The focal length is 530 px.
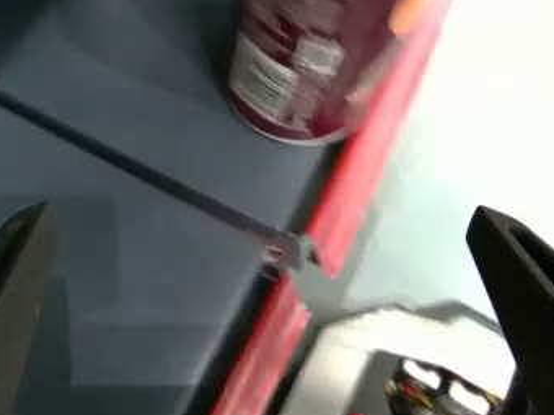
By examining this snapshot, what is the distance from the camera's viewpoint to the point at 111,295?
0.643ft

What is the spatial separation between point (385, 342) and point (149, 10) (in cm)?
82.8

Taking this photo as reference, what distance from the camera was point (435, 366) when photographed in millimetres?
989

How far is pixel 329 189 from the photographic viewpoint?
229 mm

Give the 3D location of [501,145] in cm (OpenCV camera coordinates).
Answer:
(51.2, -13.8, 131.3)

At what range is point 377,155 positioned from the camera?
0.856 feet

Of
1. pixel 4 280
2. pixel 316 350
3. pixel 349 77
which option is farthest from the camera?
pixel 316 350

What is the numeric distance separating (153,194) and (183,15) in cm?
8.9

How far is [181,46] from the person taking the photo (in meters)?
0.243

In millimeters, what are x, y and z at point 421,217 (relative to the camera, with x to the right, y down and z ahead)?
(302, 25, 1178)

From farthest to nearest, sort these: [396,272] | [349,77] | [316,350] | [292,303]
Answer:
[396,272] → [316,350] → [292,303] → [349,77]

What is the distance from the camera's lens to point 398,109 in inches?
10.83

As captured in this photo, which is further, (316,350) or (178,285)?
(316,350)

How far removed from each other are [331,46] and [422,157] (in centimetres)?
113.3

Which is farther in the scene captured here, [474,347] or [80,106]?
[474,347]

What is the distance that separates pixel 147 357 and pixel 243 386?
37 mm

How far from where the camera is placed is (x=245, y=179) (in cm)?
22.1

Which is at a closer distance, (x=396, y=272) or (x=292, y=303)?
(x=292, y=303)

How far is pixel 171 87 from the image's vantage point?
234mm

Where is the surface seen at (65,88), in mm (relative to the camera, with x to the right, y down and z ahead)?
(-90, -50, 227)

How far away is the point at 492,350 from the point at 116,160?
952 mm

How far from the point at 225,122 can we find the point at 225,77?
2.3 cm

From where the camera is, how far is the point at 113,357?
7.38 inches
